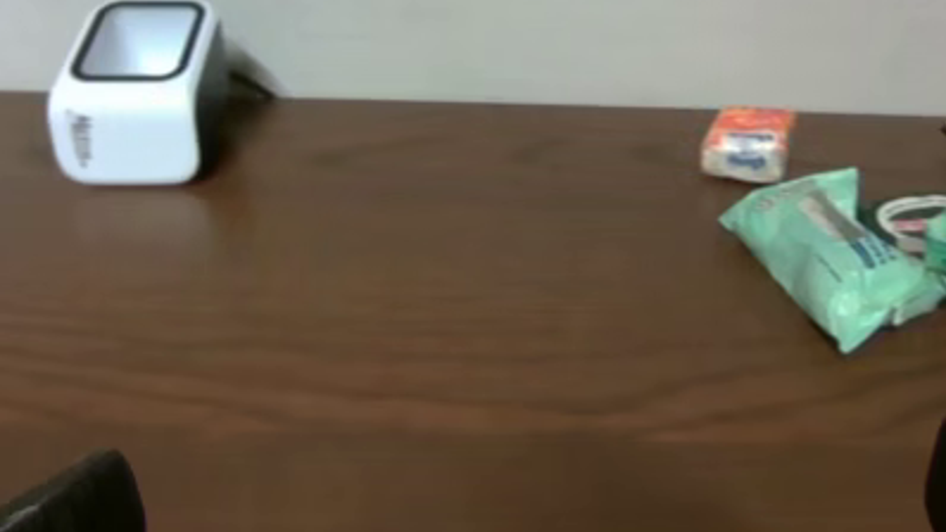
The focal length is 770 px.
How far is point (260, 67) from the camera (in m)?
0.604
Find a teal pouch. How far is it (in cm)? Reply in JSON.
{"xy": [863, 288], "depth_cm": 36.3}
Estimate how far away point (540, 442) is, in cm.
31.6
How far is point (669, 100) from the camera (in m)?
0.613
